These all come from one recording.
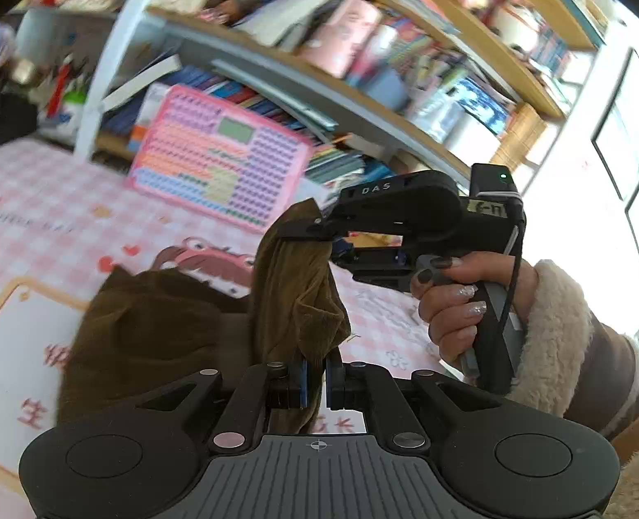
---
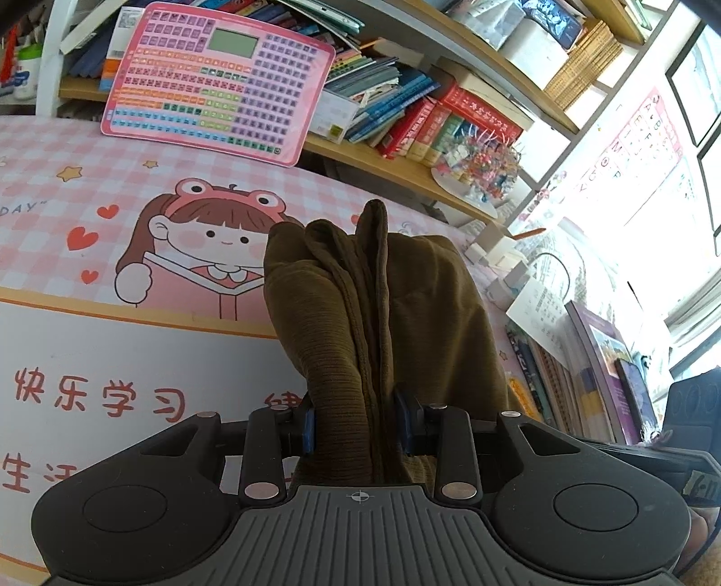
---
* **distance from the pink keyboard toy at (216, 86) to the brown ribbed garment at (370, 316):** 42.7 centimeters.
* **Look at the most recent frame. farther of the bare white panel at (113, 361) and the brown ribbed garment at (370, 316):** The bare white panel.
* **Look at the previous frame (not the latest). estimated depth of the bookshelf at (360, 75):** 48.7 centimeters.
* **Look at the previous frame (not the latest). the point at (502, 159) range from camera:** 61.6 centimeters.
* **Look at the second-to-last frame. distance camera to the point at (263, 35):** 39.2 centimeters.
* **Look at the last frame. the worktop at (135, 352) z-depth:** 19.9 centimeters.
